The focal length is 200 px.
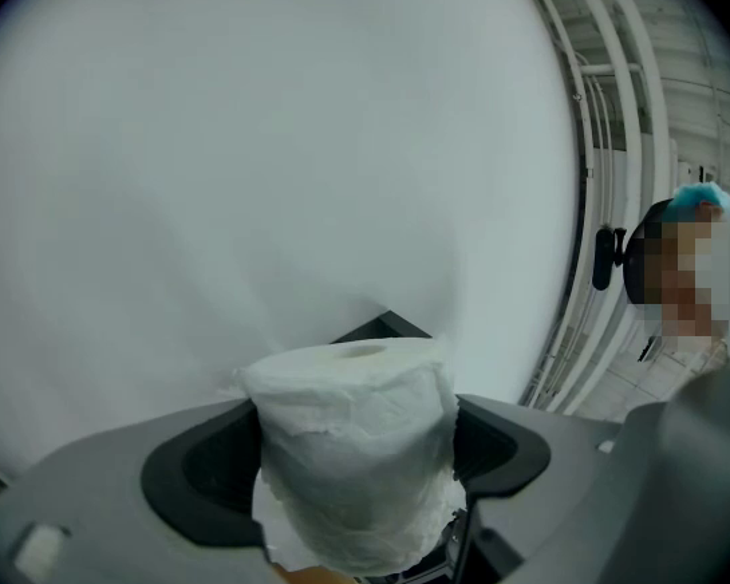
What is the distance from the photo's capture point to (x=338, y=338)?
0.250 metres

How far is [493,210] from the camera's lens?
36.4 cm

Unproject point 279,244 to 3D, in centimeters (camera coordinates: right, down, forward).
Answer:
(-8.4, -4.8, 18.8)

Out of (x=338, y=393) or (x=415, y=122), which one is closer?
(x=338, y=393)

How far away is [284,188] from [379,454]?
21.2 centimetres

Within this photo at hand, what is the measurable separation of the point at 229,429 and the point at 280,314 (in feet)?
0.545

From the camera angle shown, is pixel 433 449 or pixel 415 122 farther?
pixel 415 122

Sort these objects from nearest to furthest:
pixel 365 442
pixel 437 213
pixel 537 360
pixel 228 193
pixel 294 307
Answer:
pixel 365 442 < pixel 228 193 < pixel 294 307 < pixel 437 213 < pixel 537 360

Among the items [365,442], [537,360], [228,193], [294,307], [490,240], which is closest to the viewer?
[365,442]

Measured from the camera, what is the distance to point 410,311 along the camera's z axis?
0.317 m

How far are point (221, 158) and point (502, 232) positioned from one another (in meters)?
0.518

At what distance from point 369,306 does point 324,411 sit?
0.685ft

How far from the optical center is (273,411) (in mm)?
62

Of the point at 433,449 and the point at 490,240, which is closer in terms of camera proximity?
the point at 433,449

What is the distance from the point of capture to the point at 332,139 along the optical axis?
0.182 meters

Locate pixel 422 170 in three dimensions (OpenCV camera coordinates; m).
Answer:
(0.078, -0.165, 0.249)

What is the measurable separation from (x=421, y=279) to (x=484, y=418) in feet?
0.864

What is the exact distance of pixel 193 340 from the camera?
16.4 cm

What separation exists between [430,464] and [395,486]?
0.017m

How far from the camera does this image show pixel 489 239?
38.2cm

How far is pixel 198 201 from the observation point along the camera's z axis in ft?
0.455

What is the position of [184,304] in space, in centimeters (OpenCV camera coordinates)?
(-17.1, 1.0, 15.2)

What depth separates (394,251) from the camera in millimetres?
264
